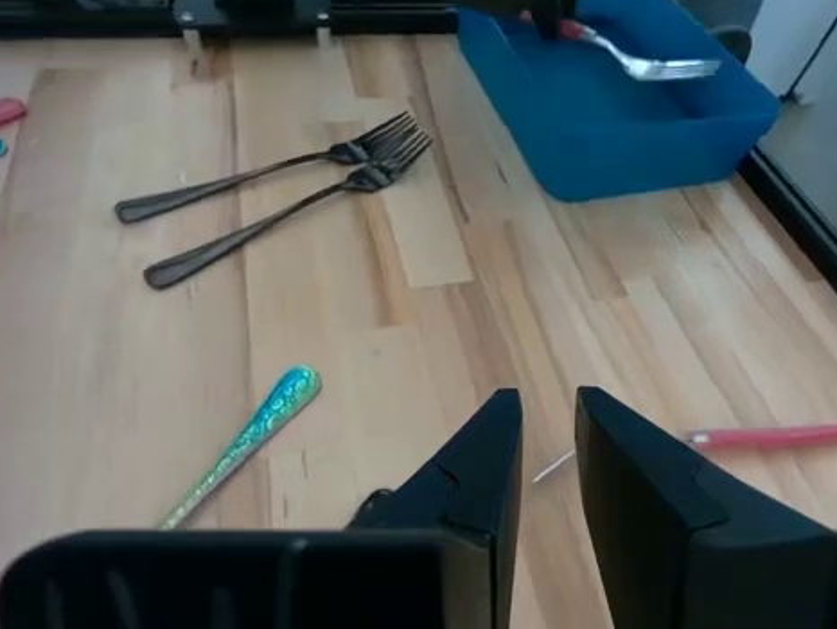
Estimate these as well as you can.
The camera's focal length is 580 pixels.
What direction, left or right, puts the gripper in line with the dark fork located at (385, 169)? Left
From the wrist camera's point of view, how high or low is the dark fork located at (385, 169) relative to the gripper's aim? Up by 3 millimetres
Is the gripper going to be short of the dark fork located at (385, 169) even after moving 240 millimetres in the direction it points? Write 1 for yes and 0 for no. 1
